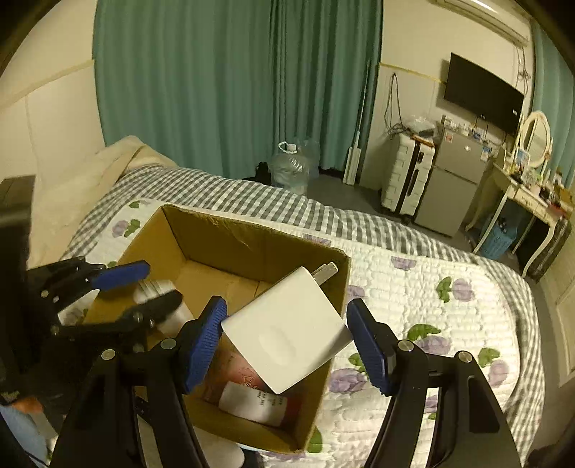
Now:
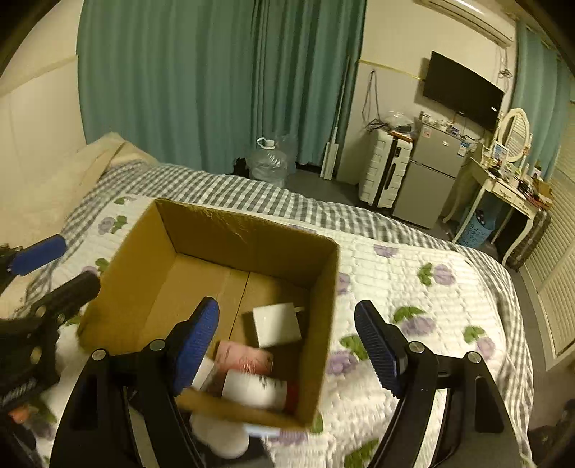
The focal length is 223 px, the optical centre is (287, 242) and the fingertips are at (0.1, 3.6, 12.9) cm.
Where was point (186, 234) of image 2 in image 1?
[194, 241]
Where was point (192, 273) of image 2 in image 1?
[201, 279]
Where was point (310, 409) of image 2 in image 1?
[307, 425]
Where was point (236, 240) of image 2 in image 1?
[243, 249]
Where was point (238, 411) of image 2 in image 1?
[233, 426]
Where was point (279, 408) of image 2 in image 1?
[276, 424]
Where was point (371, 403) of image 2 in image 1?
[375, 426]
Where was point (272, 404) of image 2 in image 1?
[269, 420]
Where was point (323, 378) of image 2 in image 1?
[324, 393]
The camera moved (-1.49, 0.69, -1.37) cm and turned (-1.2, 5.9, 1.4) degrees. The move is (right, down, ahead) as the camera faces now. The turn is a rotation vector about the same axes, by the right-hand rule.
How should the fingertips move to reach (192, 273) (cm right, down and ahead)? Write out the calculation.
In image 1: (201, 279)
Lens distortion: small
Without the rotation = (201, 279) rotated by (1.2, -5.9, -1.4) degrees = (175, 278)
Disparity in x = 175 − 192 = -17 px
Pixels from centre = 175 − 287 = -112 px
Depth = (focal length × move right − pixels from centre × move ahead) ÷ disparity = (223 × (-1.49) − (-112) × (-1.37)) ÷ (-17) = (-332.27 − 153.44) ÷ (-17) = -485.71 ÷ (-17) = 28.6 cm
Right of the camera ≈ -13.1 cm
Down from the camera ≈ 4.4 cm
Offset = (right, down, depth) − fingertips = (-13.1, 4.4, 28.6) − (0.1, 3.6, 12.9) = (-13.2, 0.8, 15.7) cm
Between the fingers? no
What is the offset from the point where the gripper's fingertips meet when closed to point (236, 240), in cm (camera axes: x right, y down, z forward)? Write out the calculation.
In image 1: (243, 249)
Lens distortion: small
Without the rotation = (243, 249) rotated by (1.2, -5.9, -1.4) degrees = (219, 246)
Disparity in x = 219 − 236 = -17 px
Pixels from centre = 219 − 287 = -68 px
Depth = (focal length × move right − pixels from centre × move ahead) ÷ disparity = (223 × (-1.49) − (-68) × (-1.37)) ÷ (-17) = (-332.27 − 93.16) ÷ (-17) = -425.43 ÷ (-17) = 25.0 cm
Right of the camera = (x − centre x) × depth ÷ focal length = (236 − 287) × 25.0 ÷ 223 = -5.7 cm
Down from the camera = (y − centre y) × depth ÷ focal length = (240 − 242) × 25.0 ÷ 223 = -0.2 cm
Offset = (right, down, depth) − fingertips = (-5.7, -0.2, 25.0) − (0.1, 3.6, 12.9) = (-5.8, -3.8, 12.1) cm
Between the fingers? no
